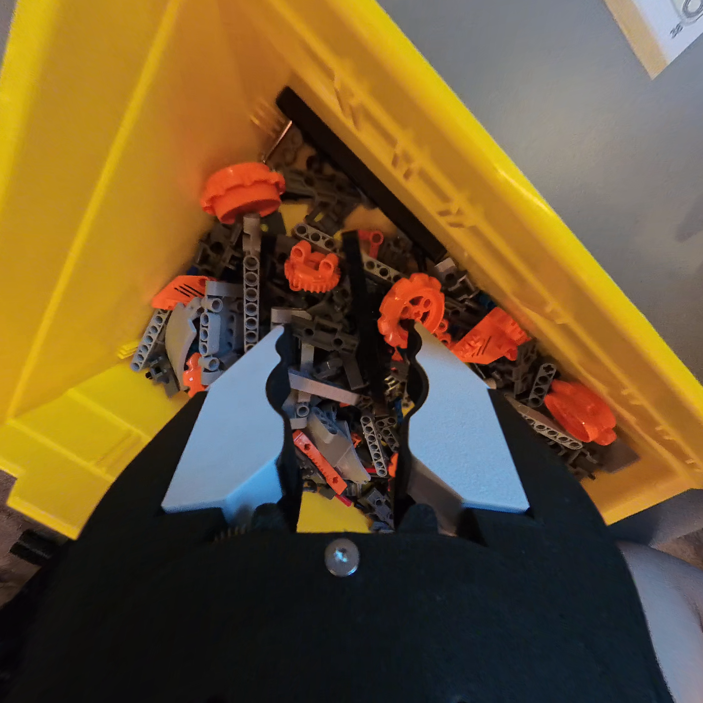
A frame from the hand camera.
**In terms of distance from the camera, by what margin does the orange toothed wheel at pixel (412, 308) exceed point (36, 244) (mm)?**
48 millimeters

**In terms of distance from the camera, by what margin does point (304, 133) exceed the yellow bin at pixel (114, 159) (mm)?**
46 millimeters

**In terms of distance from the camera, by what margin does point (134, 327) exceed point (331, 262) (mm)?**
28 millimeters

**Let me know the depth of point (223, 346). (Unit: mm)**
166 millimeters

